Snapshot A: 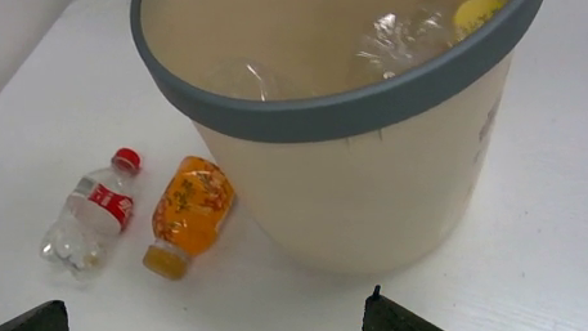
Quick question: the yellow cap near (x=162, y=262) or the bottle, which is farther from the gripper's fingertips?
the bottle

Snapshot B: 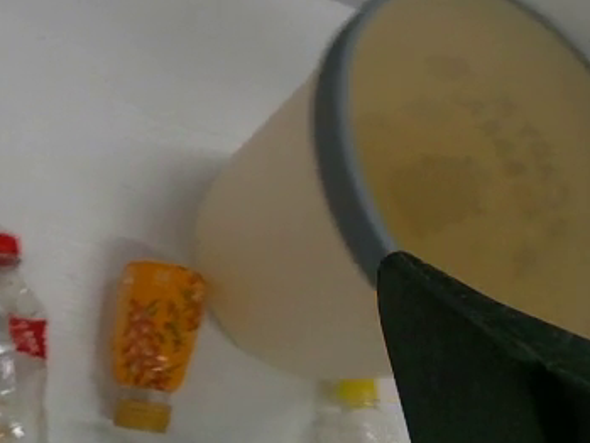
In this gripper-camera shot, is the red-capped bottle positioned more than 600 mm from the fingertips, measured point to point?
no

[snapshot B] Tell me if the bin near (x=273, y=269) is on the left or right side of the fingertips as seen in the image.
right

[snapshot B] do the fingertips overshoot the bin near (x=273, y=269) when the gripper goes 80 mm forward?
no

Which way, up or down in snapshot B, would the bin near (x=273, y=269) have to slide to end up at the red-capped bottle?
down

